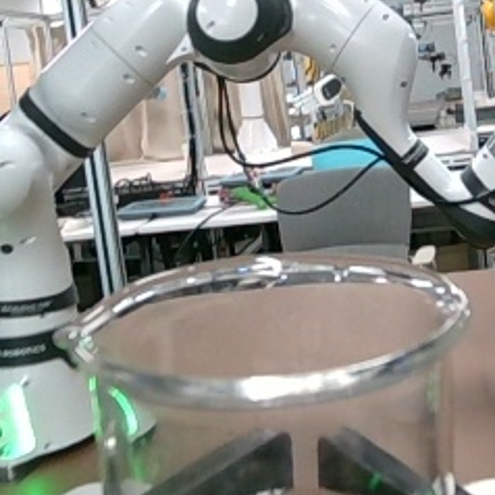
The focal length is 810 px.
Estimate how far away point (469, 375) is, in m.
1.06
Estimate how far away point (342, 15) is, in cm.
95.0
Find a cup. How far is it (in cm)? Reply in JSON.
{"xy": [269, 392], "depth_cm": 9.9}
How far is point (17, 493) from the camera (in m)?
0.87
